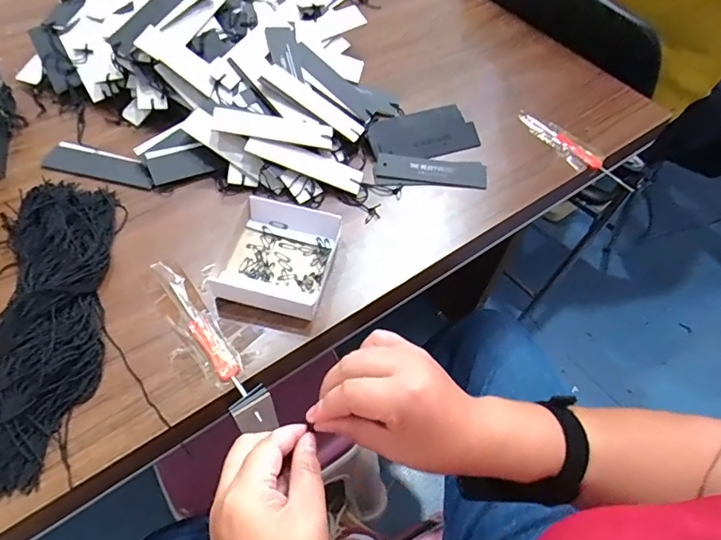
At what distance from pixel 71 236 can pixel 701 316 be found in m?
1.53

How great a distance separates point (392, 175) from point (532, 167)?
173 millimetres

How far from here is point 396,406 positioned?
0.952 ft

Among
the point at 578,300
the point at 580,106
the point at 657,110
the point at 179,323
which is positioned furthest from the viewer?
the point at 578,300

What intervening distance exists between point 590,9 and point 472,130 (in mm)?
309

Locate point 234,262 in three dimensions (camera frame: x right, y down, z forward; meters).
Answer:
(-0.121, -0.007, 0.451)

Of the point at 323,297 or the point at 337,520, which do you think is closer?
the point at 323,297

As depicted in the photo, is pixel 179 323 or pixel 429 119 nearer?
pixel 179 323

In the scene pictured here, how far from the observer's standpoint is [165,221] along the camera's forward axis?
1.551 feet

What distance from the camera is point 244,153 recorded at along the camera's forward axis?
50.4cm

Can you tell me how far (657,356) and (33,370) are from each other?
1.40 metres

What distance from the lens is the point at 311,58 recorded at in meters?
0.57

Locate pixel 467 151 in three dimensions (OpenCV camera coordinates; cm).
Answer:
(12.7, -14.1, 55.9)

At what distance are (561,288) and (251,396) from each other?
1.23m

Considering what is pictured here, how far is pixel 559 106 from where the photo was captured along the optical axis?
0.76 metres

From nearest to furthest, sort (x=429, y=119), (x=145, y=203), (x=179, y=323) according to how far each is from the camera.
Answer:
(x=179, y=323)
(x=145, y=203)
(x=429, y=119)

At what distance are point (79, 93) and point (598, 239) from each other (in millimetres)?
1422

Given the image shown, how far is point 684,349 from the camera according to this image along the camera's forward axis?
1296mm

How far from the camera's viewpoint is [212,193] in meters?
0.50

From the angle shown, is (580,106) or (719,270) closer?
(580,106)

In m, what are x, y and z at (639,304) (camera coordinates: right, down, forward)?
(0.794, 0.099, 1.338)

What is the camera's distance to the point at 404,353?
1.075ft

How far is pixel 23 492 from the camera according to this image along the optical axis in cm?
33.1
